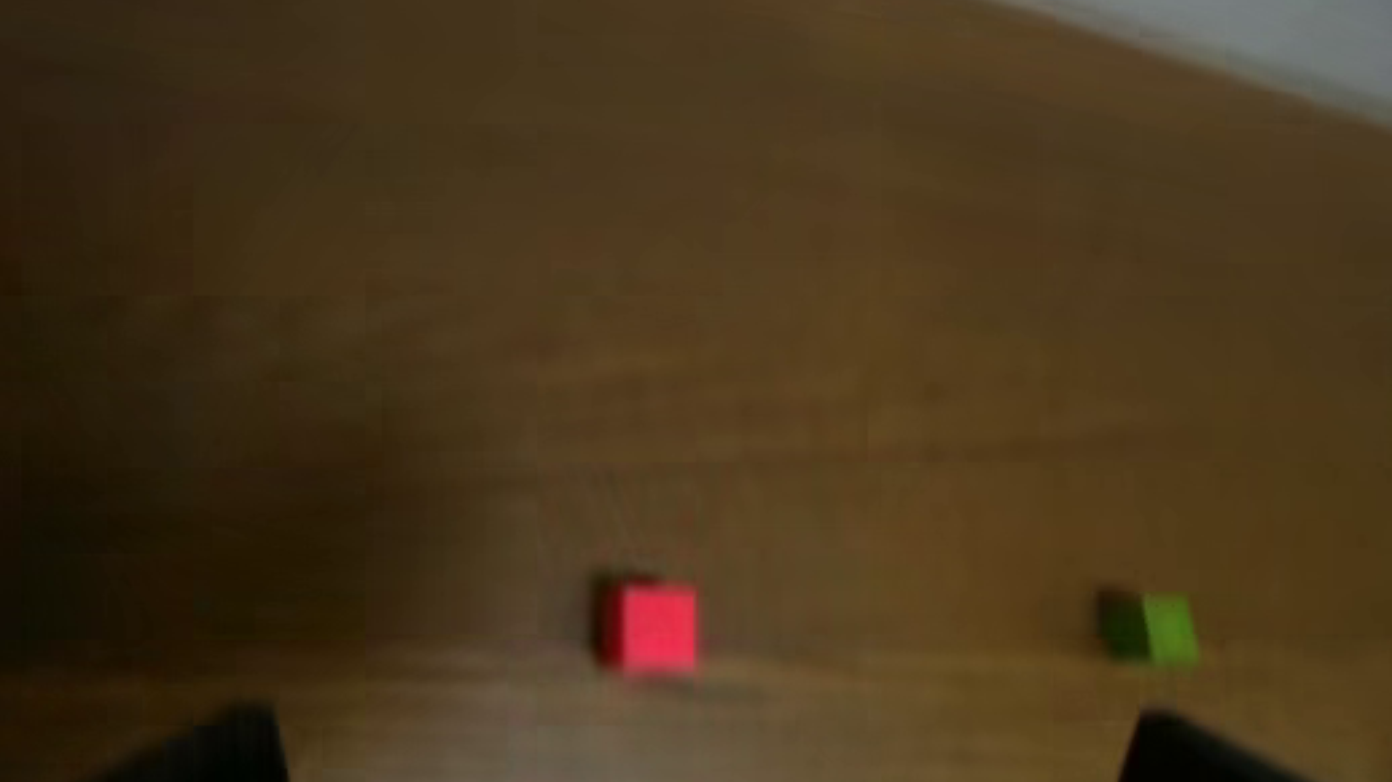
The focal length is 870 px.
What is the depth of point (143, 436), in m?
0.279
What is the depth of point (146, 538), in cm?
27.0
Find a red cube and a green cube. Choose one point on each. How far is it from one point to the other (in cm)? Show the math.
Red cube: at (646, 608), depth ≈ 29.1 cm
Green cube: at (1143, 619), depth ≈ 37.0 cm
Offset across the image ≈ 20.9 cm
Depth offset = 37.0 - 29.1 = 7.9 cm
Straight-line distance = sqrt(offset across the image^2 + depth offset^2) = sqrt(20.9^2 + 7.9^2) = 22.3 cm
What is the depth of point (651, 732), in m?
0.303
